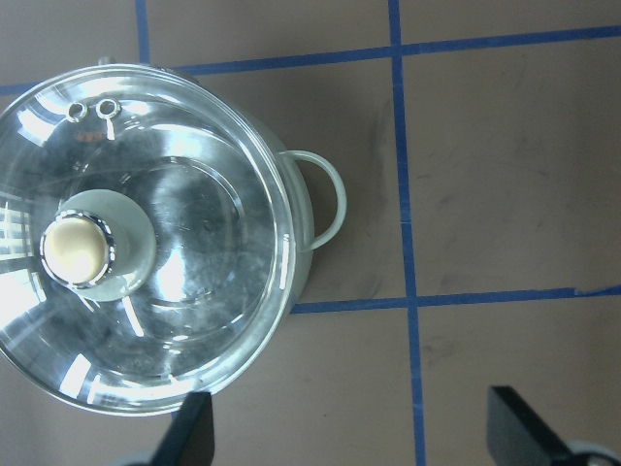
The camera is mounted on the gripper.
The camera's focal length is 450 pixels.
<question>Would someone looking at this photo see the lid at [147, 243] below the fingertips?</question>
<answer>No.</answer>
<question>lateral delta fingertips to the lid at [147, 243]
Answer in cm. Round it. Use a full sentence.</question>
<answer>The lateral offset of the lid at [147, 243] from the gripper fingertips is 11 cm left.</answer>
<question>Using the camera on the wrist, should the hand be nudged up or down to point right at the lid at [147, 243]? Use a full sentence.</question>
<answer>For pointing at the lid at [147, 243], the required shift in the wrist image is up.</answer>
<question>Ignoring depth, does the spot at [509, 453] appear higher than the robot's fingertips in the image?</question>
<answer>No.</answer>
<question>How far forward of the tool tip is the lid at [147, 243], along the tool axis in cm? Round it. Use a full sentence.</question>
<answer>Depth-wise, along the approach, the lid at [147, 243] lies in front of the fingers by 12 cm.</answer>
